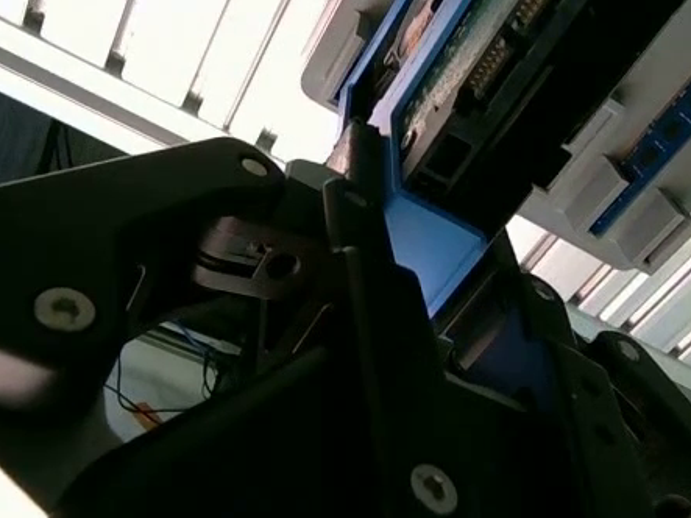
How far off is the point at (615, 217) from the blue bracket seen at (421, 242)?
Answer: around 19.4 cm
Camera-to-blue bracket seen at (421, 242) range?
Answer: around 12.8 cm
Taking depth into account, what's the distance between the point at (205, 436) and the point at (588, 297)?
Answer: around 32.8 cm
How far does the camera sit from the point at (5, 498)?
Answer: around 6.4 cm
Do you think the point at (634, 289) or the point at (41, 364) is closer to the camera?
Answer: the point at (41, 364)
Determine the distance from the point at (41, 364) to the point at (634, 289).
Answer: around 34.7 cm
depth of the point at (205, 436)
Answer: around 6.7 cm
